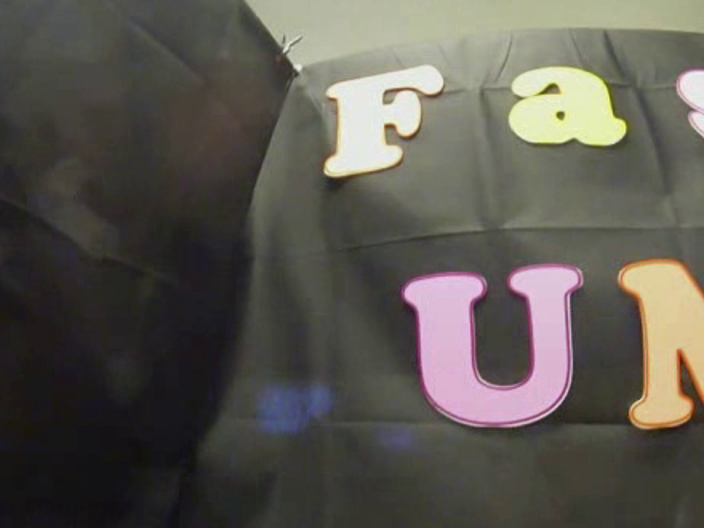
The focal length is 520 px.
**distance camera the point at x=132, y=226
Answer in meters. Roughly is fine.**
Approx. 0.64 m.

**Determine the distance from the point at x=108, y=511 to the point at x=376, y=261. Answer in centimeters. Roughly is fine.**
Approx. 68 cm.

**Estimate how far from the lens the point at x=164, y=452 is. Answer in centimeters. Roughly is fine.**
Approx. 69 cm.

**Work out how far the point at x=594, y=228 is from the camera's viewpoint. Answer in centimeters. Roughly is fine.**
Approx. 83 cm.

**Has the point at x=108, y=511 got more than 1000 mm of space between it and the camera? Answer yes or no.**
No.

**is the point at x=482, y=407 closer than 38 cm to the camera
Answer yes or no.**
No.

